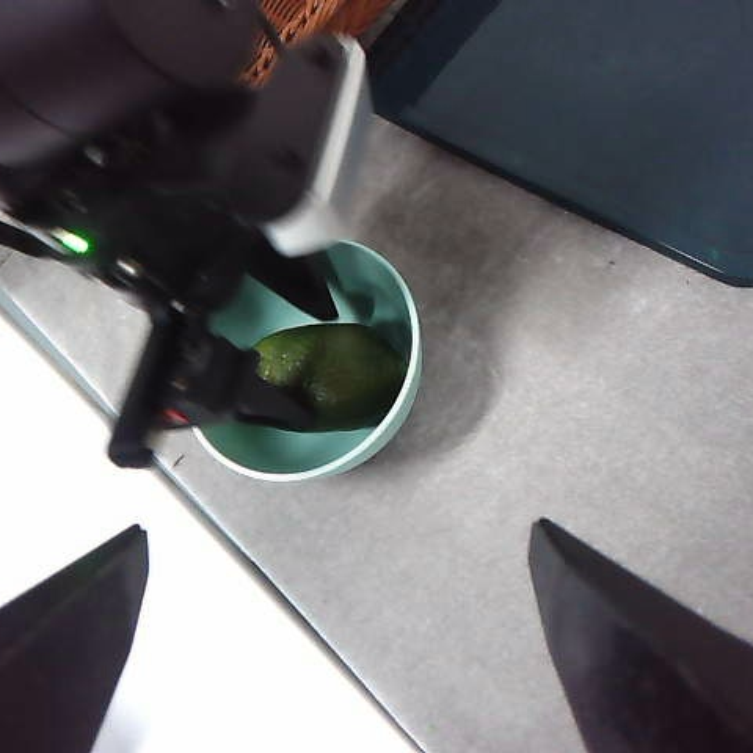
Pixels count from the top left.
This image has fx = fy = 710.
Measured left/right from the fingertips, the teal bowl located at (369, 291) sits 0.015 meters to the right.
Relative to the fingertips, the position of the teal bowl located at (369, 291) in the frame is higher.
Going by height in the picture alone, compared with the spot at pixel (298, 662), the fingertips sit higher.
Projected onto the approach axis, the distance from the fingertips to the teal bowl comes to 0.238 meters.
